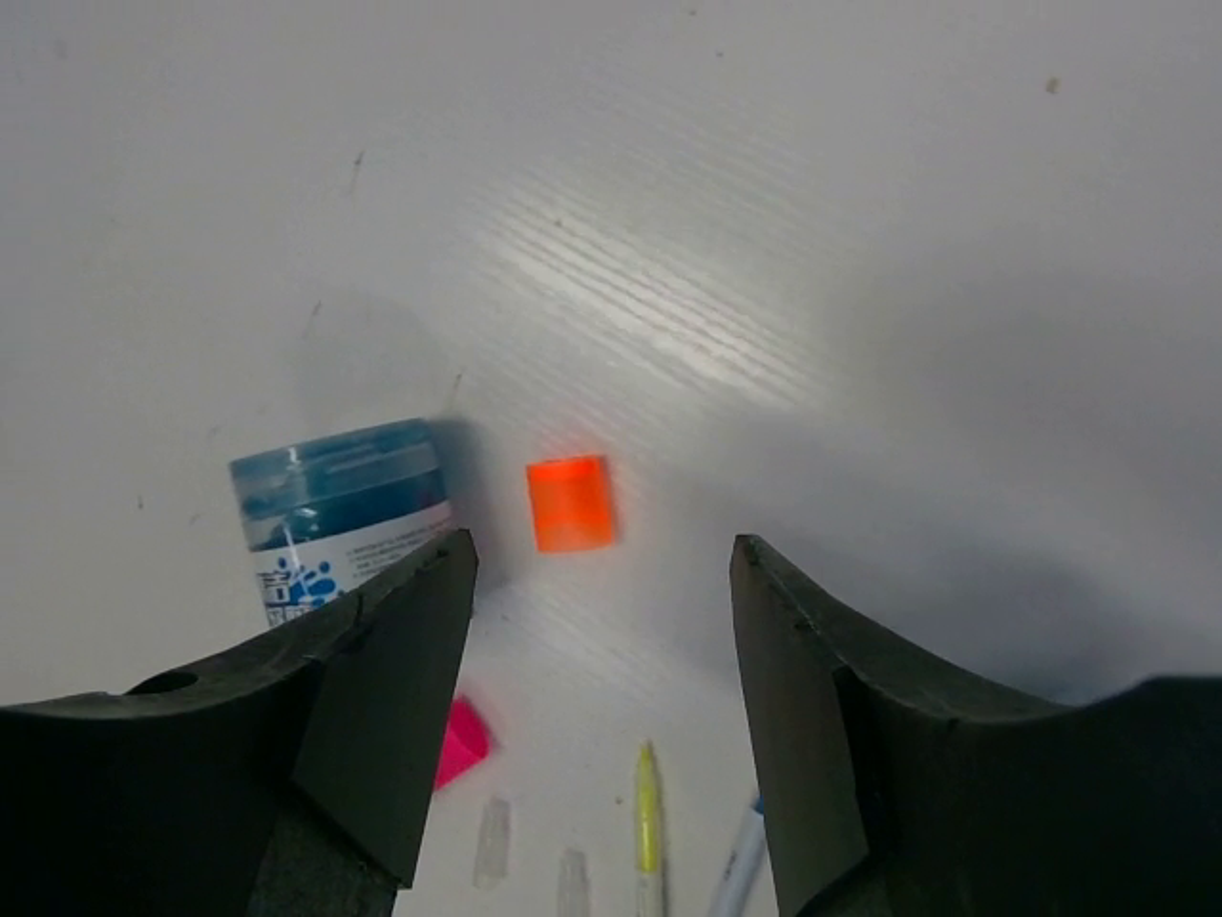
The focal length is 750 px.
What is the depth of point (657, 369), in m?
0.249
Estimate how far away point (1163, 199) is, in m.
0.207
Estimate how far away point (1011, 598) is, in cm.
22.9
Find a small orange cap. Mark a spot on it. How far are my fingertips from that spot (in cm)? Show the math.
Where the fingertips would meet: pixel (598, 549), depth: about 14.9 cm
Small orange cap: pixel (569, 488), depth: about 25.0 cm
Ahead = object depth - fingertip depth = 25.0 - 14.9 = 10.1 cm
Right of the fingertips: about -1.3 cm
Down from the fingertips: about -0.7 cm
Distance = sqrt(ahead^2 + right^2 + down^2) = sqrt(10.1^2 + (-1.3)^2 + (-0.7)^2) = 10.2 cm
